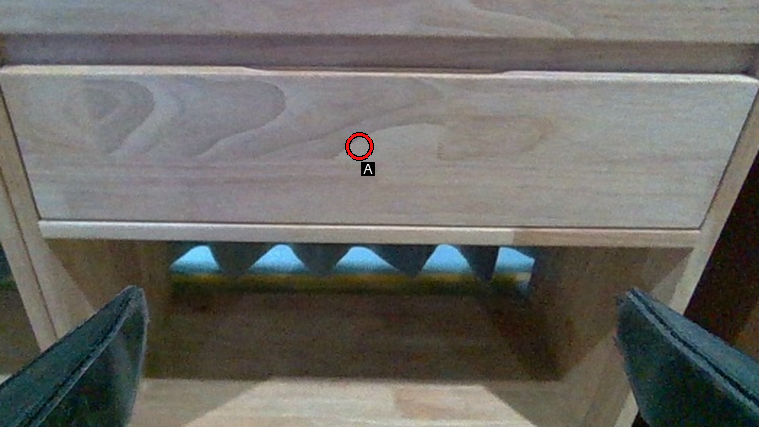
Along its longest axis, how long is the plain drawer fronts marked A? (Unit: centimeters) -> About 55.3 centimeters.
